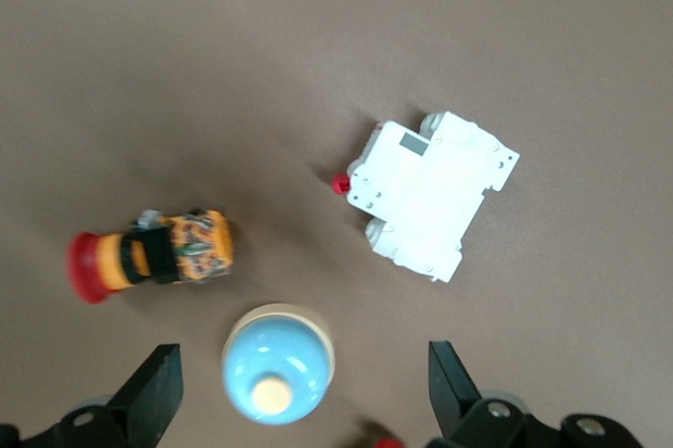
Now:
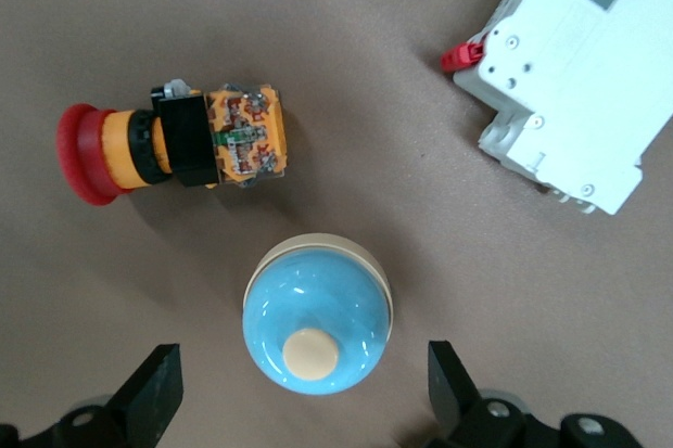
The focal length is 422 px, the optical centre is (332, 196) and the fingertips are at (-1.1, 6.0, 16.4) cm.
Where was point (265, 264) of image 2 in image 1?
[231, 331]
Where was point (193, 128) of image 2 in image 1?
[161, 247]
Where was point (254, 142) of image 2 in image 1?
[205, 253]
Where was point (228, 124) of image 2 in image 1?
[185, 242]
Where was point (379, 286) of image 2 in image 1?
[316, 339]
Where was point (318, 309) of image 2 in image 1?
[277, 361]
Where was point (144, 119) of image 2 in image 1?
[126, 241]
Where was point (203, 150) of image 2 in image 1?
[169, 261]
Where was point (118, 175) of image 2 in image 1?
[110, 280]
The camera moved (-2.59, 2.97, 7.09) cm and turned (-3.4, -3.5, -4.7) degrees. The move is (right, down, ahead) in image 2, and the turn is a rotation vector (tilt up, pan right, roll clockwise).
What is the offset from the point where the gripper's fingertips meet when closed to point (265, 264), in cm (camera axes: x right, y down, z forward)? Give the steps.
Match in image 1: (231, 331)
Lens distortion: small
Without the rotation = (231, 331) rotated by (3.4, 3.5, 4.7) degrees = (250, 295)
Shift in y = 295 - 264 = 31 px
Pixels from centre = 295 - 196 = 99 px
Depth = (focal length * move down - pixels from centre * move ahead) / shift = (422 * 2.97 - 99 * 7.09) / 31 = (1253.34 - 701.91) / 31 = 551.43 / 31 = 17.8 cm
Right of the camera = (x - centre x) * depth / focal length = (265 - 332) * 17.8 / 422 = -2.8 cm
Down from the camera = (y - centre y) * depth / focal length = (264 - 196) * 17.8 / 422 = 2.9 cm
From the fingertips = (right, down, depth) - fingertips = (-2.8, 2.9, 17.8) - (-1.1, 6.0, 16.4) = (-1.7, -3.1, 1.4) cm
If I closed now, would that point be between the fingertips? no
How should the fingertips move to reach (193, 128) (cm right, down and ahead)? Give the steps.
Match in image 1: (161, 247)
Lens distortion: small
Without the rotation = (161, 247) rotated by (3.4, 3.5, 4.7) degrees = (189, 208)
Shift in y = 208 - 128 = 80 px
Pixels from centre = 208 - 196 = 12 px
Depth = (focal length * move down - pixels from centre * move ahead) / shift = (422 * 2.97 - 12 * 7.09) / 80 = (1253.34 - 85.08) / 80 = 1168.26 / 80 = 14.6 cm
Right of the camera = (x - centre x) * depth / focal length = (193 - 332) * 14.6 / 422 = -4.8 cm
Down from the camera = (y - centre y) * depth / focal length = (128 - 196) * 14.6 / 422 = -2.4 cm
From the fingertips = (right, down, depth) - fingertips = (-4.8, -2.4, 14.6) - (-1.1, 6.0, 16.4) = (-3.7, -8.4, -1.8) cm
If I closed now, would that point be between the fingertips? no
